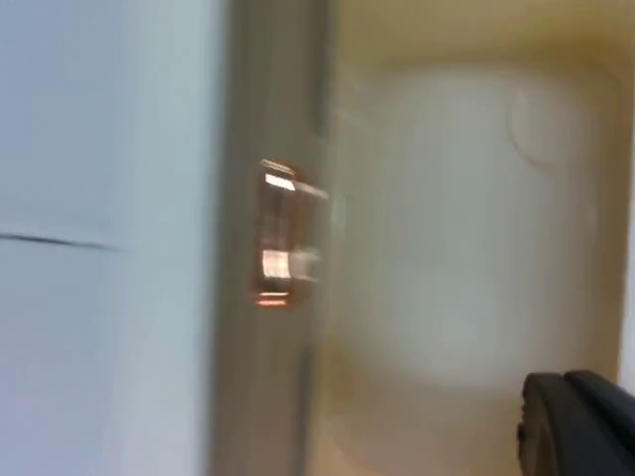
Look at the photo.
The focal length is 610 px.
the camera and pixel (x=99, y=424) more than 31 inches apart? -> No
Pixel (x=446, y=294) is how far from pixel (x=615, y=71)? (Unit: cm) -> 17 centimeters
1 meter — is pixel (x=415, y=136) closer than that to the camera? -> Yes
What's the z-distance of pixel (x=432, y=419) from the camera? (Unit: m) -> 0.41 meters
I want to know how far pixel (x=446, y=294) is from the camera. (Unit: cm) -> 42 centimeters
